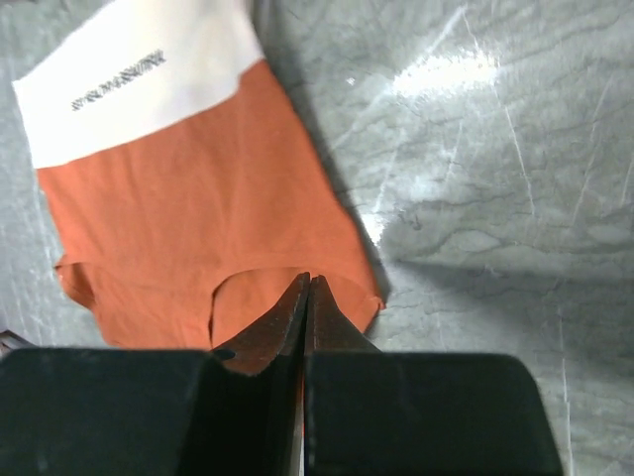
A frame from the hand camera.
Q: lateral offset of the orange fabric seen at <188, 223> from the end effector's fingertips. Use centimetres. Left 7.8 centimetres.
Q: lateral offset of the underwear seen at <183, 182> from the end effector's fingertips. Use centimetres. Left 7.8 centimetres.
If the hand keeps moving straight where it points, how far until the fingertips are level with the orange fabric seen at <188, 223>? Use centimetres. 7.5 centimetres.
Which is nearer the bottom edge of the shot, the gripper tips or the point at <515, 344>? The point at <515, 344>.
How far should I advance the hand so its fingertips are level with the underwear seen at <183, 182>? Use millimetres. 87 millimetres.
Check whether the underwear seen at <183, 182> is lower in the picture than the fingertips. No.
